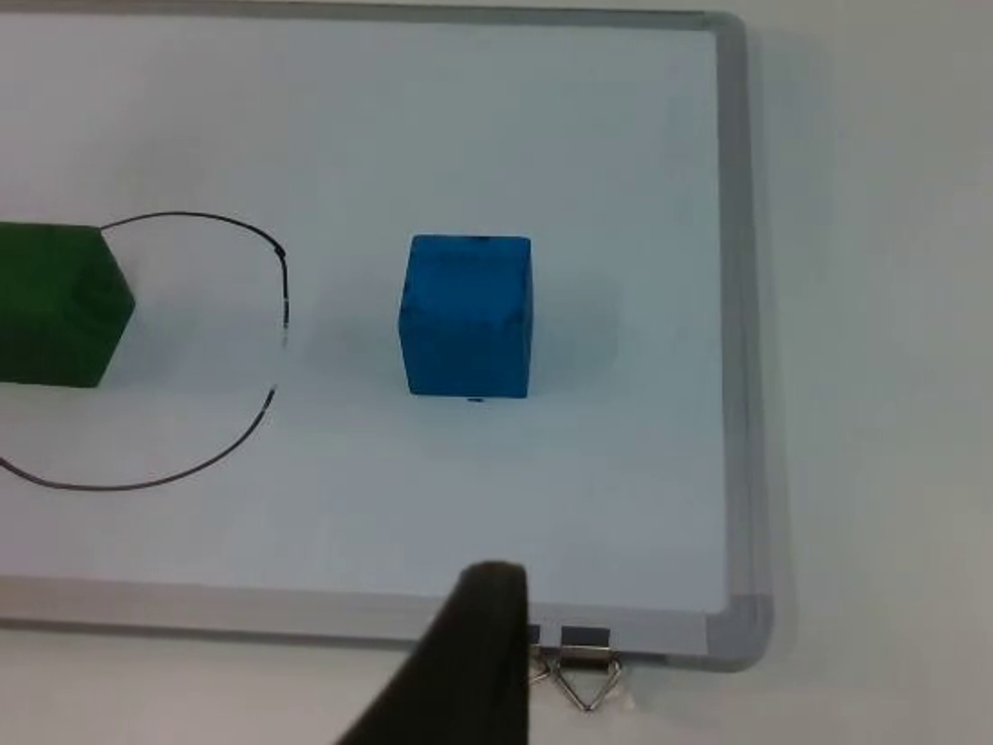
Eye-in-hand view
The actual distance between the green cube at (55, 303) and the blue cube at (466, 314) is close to 16.7 centimeters.
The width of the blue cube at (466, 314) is 5.1 centimeters.
